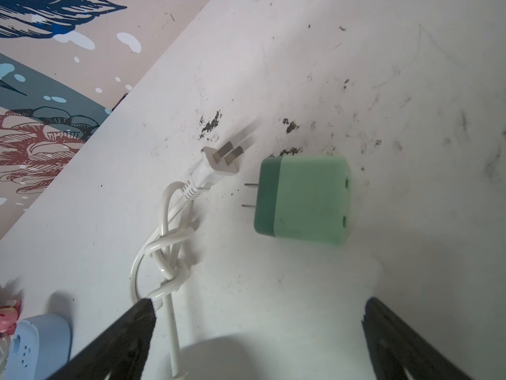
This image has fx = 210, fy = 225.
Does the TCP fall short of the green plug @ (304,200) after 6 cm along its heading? no
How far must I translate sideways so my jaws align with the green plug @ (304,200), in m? right: 0.024 m
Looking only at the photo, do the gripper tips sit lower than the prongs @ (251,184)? yes
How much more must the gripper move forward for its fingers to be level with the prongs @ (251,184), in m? 0.078 m
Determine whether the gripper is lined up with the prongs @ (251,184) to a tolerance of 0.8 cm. no
